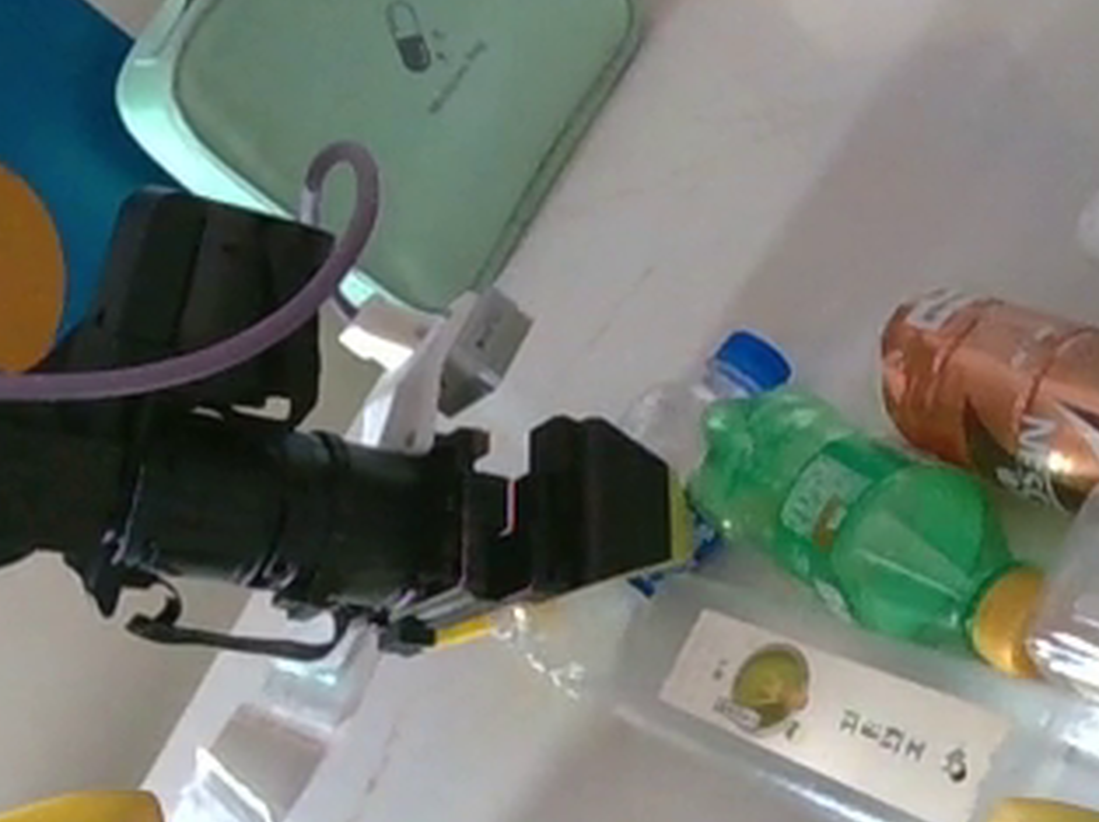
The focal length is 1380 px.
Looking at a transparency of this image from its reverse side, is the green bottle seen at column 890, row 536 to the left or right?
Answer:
Left
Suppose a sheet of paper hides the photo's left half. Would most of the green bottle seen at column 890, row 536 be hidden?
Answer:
No
